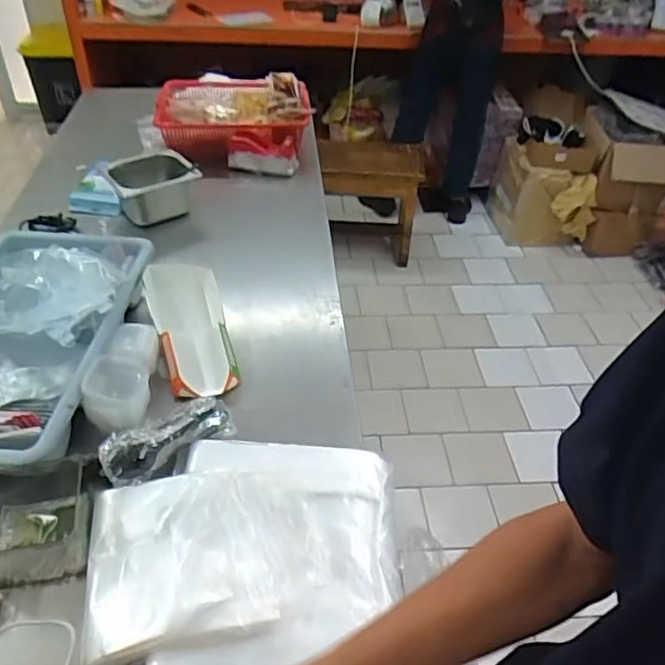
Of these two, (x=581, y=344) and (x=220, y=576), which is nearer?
(x=220, y=576)

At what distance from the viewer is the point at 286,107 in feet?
5.25

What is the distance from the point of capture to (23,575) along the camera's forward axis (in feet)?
2.33

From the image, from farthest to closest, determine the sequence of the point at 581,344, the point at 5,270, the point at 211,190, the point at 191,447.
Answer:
the point at 581,344, the point at 211,190, the point at 5,270, the point at 191,447

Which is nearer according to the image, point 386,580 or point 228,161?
point 386,580

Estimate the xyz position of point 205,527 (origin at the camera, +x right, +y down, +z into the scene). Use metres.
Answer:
(-0.146, 0.224, 0.700)

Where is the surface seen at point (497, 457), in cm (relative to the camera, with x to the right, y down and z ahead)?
(53.4, 40.4, 197.0)

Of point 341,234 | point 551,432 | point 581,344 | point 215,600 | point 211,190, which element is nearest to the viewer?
point 215,600

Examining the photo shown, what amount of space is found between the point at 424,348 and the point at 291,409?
1.46 m

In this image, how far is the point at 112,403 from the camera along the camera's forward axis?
83.7 centimetres

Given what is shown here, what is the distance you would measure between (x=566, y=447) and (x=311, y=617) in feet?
1.26

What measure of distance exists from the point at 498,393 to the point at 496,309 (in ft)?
1.64

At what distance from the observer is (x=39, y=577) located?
28.07 inches

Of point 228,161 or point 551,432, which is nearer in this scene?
point 228,161

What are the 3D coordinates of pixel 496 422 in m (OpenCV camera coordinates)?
(0.558, 0.306, 2.070)

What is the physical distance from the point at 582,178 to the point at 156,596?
2.60 meters

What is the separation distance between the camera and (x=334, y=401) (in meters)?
0.97

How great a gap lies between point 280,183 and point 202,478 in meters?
0.96

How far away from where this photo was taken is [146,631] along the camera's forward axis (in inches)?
25.03

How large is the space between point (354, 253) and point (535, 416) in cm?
109.7

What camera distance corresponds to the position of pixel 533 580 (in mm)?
440

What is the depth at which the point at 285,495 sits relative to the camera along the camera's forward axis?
77.7cm

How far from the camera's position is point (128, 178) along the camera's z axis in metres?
1.43
